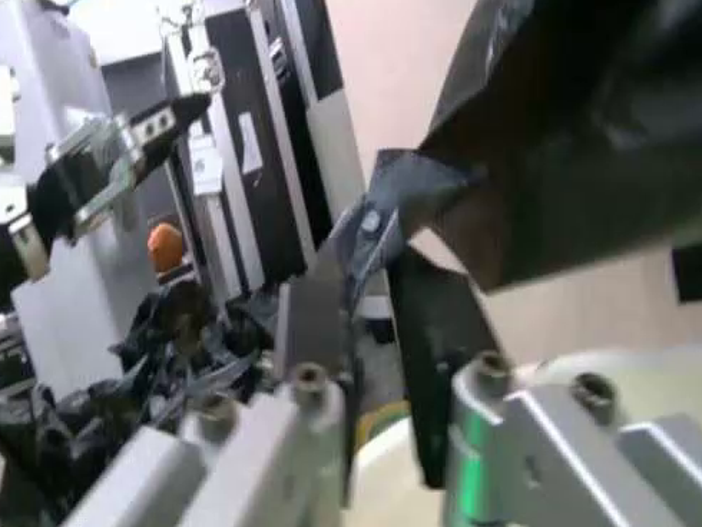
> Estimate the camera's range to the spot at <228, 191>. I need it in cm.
Close to 115.8 centimeters.
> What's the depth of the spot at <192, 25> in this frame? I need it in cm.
110.9 centimeters.
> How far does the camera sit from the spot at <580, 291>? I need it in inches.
Around 19.8 inches.
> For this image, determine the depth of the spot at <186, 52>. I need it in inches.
Somewhere near 43.5 inches.
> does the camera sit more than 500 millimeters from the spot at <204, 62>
Yes
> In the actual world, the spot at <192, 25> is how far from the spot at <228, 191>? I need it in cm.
Roughly 31.5 centimeters.
